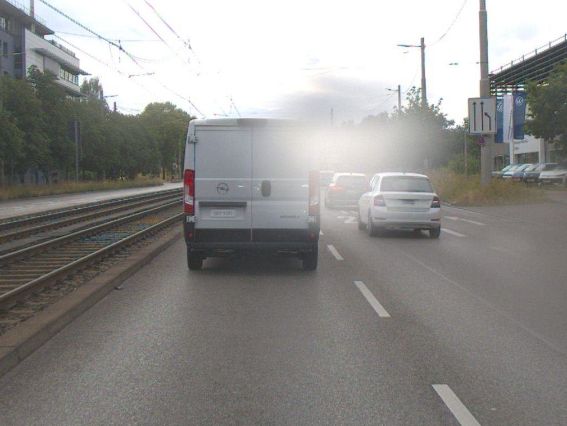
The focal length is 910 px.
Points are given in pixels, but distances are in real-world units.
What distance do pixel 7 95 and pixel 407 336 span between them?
62698mm

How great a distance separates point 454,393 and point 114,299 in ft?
17.8

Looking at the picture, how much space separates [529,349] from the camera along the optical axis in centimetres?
783

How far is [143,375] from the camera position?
703 centimetres

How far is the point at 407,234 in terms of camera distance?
21.2m

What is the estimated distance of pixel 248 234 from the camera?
12.6 meters

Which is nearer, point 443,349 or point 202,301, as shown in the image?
point 443,349

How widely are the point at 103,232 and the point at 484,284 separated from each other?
507 inches

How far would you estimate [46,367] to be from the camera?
7.01 meters

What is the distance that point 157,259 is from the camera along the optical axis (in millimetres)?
15327

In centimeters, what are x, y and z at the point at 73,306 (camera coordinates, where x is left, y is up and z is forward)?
(213, -90, 927)

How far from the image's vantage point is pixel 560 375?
692 cm

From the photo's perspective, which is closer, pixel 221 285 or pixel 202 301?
pixel 202 301

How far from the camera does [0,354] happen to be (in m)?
6.88

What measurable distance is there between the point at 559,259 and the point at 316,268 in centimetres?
504

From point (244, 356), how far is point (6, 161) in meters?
62.1

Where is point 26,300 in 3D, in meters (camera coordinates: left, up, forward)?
(3.00, -0.96, 10.63)

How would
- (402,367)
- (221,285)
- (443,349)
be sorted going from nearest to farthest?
(402,367)
(443,349)
(221,285)

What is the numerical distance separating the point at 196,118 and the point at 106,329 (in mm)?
4534

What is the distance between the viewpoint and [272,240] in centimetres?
1262

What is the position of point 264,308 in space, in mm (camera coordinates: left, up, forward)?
(214, -995, 10061)

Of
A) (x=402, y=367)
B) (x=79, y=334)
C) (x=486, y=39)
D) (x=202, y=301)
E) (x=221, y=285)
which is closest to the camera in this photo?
(x=402, y=367)

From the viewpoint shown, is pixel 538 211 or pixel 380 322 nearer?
pixel 380 322
